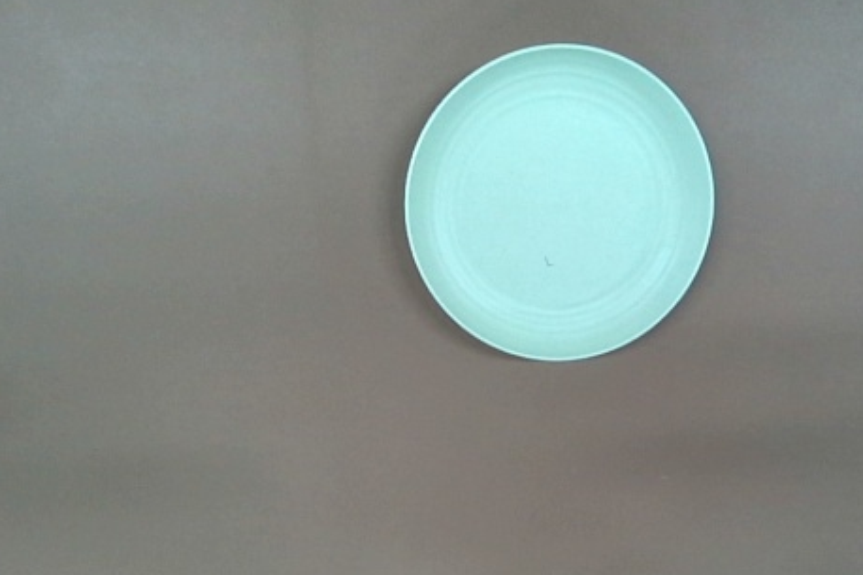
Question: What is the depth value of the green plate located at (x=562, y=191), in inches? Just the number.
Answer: 21.3

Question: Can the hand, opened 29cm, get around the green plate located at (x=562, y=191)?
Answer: Yes.

